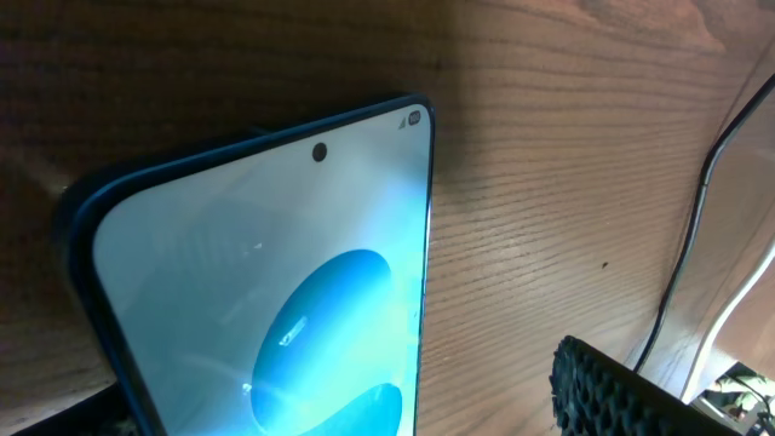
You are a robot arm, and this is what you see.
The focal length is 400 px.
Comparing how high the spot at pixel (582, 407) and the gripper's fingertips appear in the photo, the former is lower.
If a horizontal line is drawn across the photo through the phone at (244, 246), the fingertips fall below it.
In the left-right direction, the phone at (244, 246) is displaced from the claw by 2.4 cm left.
